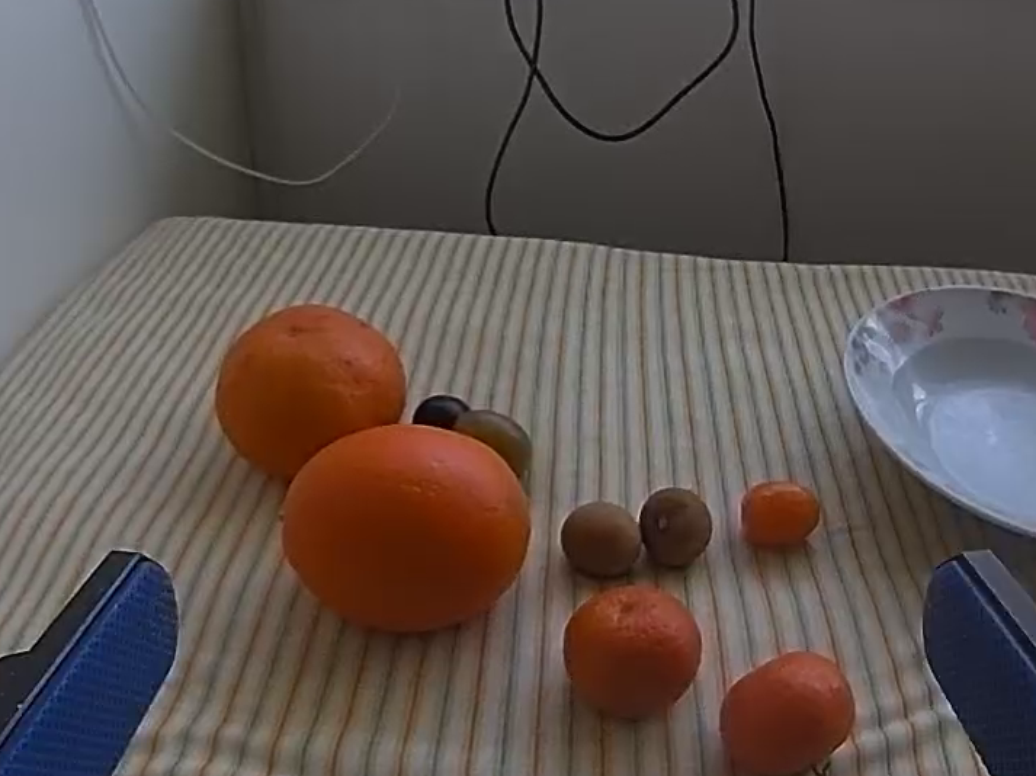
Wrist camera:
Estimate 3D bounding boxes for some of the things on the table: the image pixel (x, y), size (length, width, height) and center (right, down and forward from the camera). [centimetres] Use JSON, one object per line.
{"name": "large orange fruit", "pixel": [629, 651], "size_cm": [3.5, 3.0, 3.1], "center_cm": [3.2, 8.1, 24.8]}
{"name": "large orange fruit", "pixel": [393, 528], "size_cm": [7.3, 4.0, 5.7], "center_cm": [-3.4, 5.0, 26.9]}
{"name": "dark round fruit", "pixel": [676, 526], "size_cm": [2.2, 1.7, 1.9], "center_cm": [5.4, 5.1, 30.1]}

